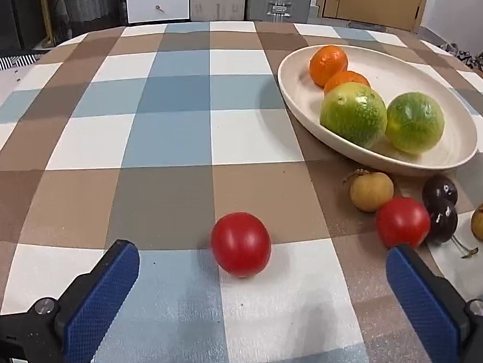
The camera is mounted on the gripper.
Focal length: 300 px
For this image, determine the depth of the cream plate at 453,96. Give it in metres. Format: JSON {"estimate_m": 0.265}
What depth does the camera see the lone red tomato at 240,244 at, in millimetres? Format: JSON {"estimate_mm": 131}
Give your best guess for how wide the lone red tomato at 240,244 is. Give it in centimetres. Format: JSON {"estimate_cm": 2.9}
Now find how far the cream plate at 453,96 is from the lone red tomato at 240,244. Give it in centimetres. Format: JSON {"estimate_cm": 27.3}
